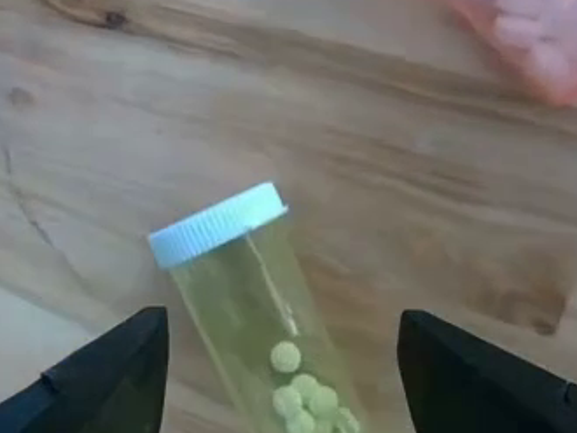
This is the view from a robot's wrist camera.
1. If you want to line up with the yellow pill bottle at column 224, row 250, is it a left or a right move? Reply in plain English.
In the photo, the yellow pill bottle at column 224, row 250 is found to the left of the gripper.
